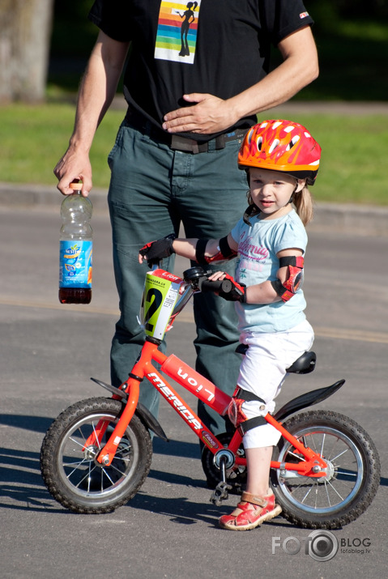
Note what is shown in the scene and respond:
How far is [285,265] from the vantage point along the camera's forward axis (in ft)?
23.8

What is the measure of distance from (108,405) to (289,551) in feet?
2.94

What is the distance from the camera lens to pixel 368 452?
298 inches

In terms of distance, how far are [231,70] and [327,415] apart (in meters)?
1.50

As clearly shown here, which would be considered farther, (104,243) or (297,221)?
(104,243)

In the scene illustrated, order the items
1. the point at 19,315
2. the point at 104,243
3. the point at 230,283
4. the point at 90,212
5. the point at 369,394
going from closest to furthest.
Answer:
the point at 230,283
the point at 90,212
the point at 369,394
the point at 19,315
the point at 104,243

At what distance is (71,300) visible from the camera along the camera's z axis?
8000 millimetres

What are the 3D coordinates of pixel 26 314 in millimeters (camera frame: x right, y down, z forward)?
(-1244, 186, 14625)

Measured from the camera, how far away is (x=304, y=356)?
7547 mm

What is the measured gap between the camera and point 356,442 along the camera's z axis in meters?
7.58

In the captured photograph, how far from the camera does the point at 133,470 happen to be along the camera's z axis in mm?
7746

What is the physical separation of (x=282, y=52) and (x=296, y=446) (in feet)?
5.51

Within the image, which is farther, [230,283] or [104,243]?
[104,243]

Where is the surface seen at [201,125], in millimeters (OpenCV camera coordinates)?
(30, -671, 8047)

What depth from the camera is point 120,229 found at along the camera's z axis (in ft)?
27.5

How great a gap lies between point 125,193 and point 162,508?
1328mm

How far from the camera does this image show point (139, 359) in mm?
7652

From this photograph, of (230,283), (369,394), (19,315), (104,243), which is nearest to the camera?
(230,283)

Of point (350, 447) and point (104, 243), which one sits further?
point (104, 243)

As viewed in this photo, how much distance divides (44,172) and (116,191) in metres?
19.1

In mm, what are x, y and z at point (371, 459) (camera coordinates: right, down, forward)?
(681, 653, 7562)

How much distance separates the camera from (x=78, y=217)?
9906 millimetres

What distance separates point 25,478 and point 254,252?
174 centimetres
